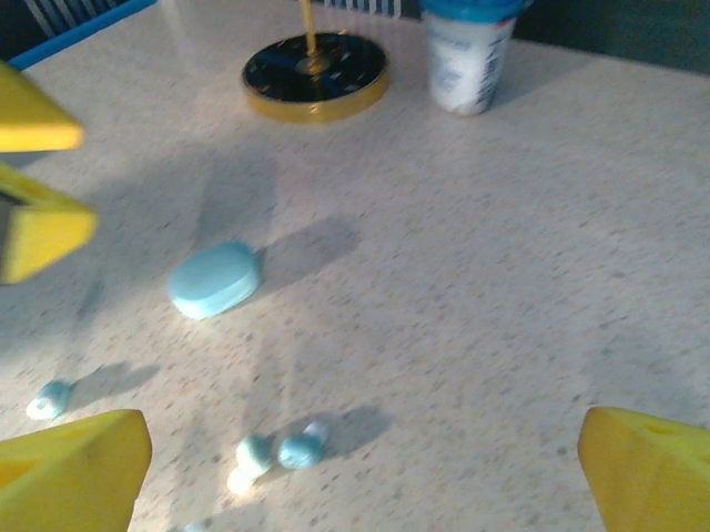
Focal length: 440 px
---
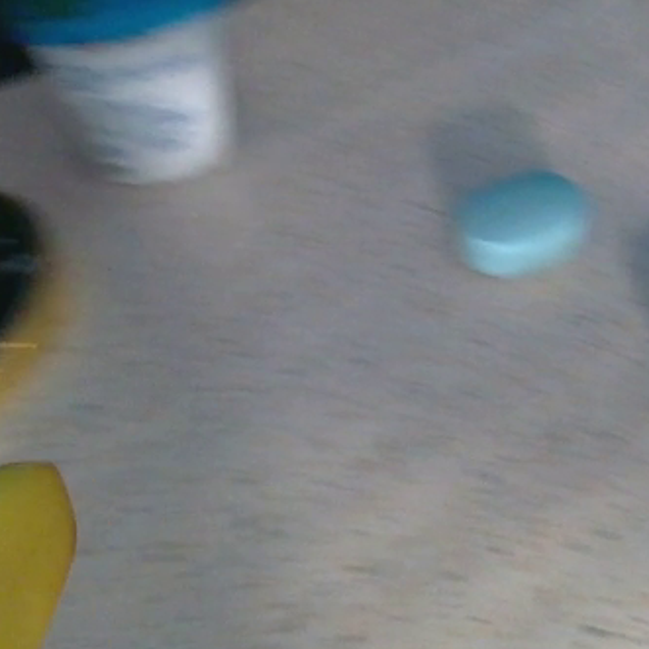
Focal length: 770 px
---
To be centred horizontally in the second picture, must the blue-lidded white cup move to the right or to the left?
right
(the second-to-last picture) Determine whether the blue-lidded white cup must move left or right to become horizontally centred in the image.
left
